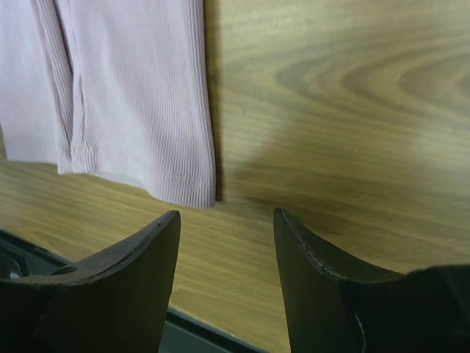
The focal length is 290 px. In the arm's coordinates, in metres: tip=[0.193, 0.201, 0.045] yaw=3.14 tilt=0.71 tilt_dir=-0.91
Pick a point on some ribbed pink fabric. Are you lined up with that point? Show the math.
Ribbed pink fabric: at (126, 120)
Going straight down, the gripper lands at: (245, 200)
Error right in the image ~ -0.077 m
Error up in the image ~ 0.043 m
Image right, in the arm's axes = (cos(yaw), sin(yaw)) = (cos(3.14), sin(3.14)) = (-1.000, 0.002)
Image up, in the arm's axes = (-sin(yaw), cos(yaw)) = (-0.002, -1.000)
Move = error right * image right + error up * image up = -0.077 * (-1.000, 0.002) + 0.043 * (-0.002, -1.000) = (0.077, -0.043) m
Goal = tip + move = (0.193, 0.201) + (0.077, -0.043) = (0.270, 0.158) m
Distance to move = sqrt(0.077**2 + (-0.043)**2) = 0.088 m
Lined up (within 0.02 m)? 0.088 >= 0.02, so no
